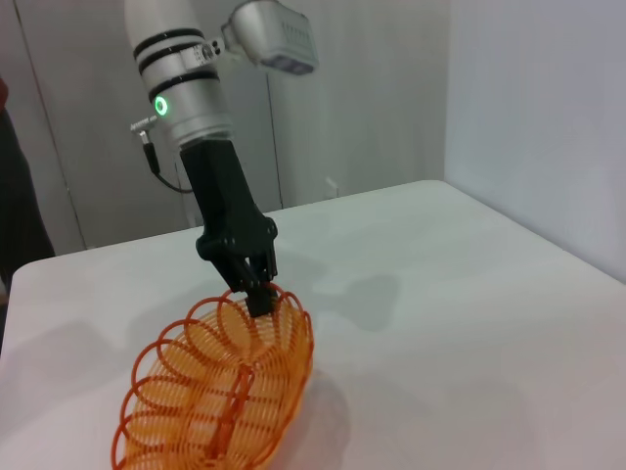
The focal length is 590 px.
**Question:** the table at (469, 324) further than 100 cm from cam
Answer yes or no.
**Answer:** No.

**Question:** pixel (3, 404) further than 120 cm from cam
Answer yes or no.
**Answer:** No.

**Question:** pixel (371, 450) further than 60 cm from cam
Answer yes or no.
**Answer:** No.

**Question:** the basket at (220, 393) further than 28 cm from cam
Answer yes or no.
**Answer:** Yes.

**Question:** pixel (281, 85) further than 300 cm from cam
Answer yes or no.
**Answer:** No.

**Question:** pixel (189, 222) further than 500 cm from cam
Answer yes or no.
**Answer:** No.

